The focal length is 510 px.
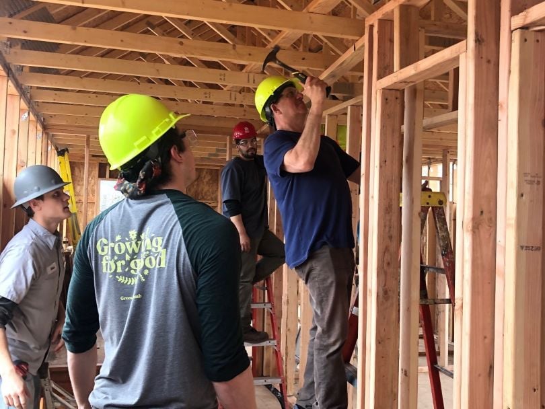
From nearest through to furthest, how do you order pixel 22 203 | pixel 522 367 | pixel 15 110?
pixel 522 367, pixel 22 203, pixel 15 110

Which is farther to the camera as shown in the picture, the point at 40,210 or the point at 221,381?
the point at 40,210

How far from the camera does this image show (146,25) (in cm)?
622

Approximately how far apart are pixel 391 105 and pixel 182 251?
5.50 ft

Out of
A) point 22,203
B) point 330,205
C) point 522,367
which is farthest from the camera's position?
point 22,203

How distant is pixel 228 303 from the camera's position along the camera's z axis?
4.06 ft

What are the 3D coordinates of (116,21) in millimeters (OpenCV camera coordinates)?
(-1751, -2052, 5676)

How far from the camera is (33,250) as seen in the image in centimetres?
257

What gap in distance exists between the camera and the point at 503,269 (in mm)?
1705

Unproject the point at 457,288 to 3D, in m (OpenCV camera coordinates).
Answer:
(0.70, 0.32, 1.91)

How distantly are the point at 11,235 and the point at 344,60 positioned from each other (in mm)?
3170

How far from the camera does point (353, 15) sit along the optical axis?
4.62 meters

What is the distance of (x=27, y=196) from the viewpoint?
114 inches

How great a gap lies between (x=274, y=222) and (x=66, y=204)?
9.08ft

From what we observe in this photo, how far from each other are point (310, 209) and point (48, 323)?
153 cm

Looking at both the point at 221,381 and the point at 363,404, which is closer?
the point at 221,381

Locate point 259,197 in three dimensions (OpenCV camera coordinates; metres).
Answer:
(-0.10, -0.06, 3.98)

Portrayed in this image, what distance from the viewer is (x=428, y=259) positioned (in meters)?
7.18

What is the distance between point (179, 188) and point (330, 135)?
342 cm

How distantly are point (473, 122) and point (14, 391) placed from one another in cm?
207

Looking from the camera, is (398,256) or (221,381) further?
(398,256)

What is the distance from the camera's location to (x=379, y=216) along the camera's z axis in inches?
100

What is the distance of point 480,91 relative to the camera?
5.91 feet
